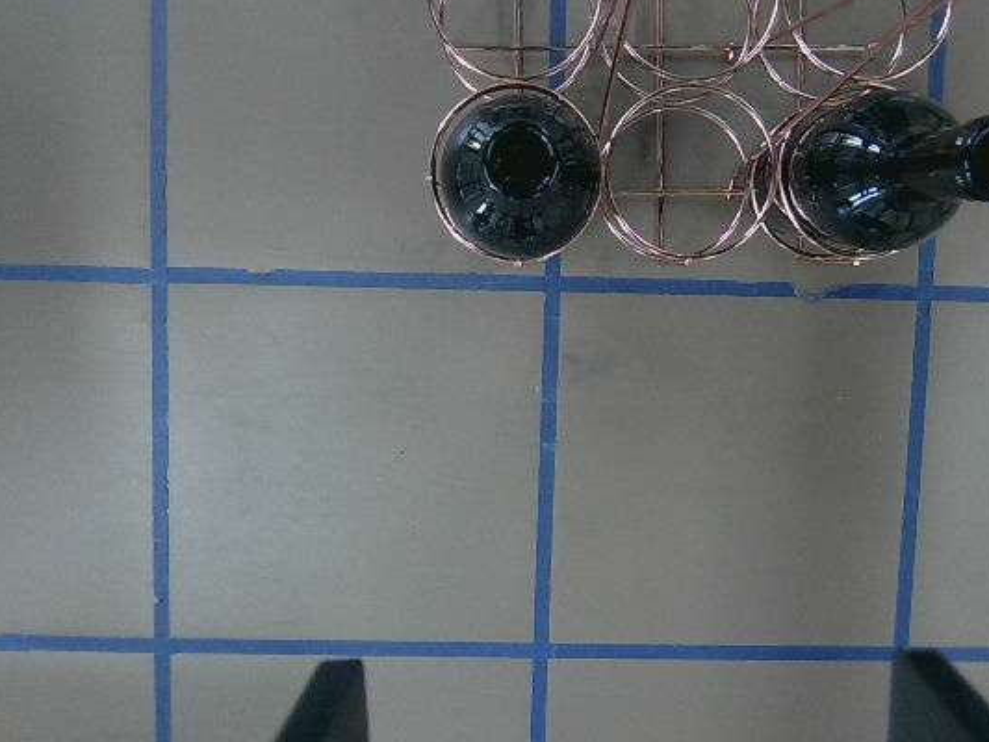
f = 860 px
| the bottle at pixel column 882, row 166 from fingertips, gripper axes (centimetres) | 12.1 right, 11.9 up, 20.6 forward |
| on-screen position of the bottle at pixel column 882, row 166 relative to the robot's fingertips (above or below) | above |
